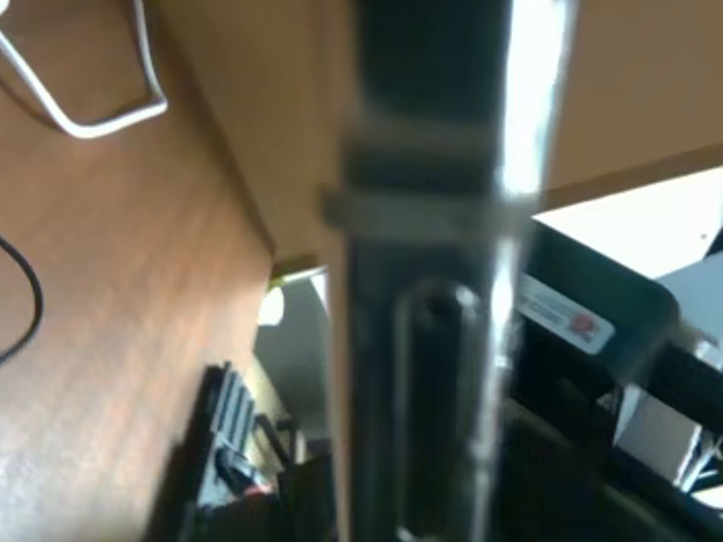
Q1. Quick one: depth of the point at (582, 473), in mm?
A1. 169 millimetres

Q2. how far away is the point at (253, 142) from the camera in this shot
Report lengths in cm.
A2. 89.6 centimetres

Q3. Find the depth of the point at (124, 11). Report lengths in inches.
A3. 28.2 inches

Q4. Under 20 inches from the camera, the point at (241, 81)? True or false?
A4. False

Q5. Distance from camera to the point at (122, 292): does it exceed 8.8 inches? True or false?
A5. True

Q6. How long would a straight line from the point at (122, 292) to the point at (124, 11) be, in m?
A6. 0.335 metres

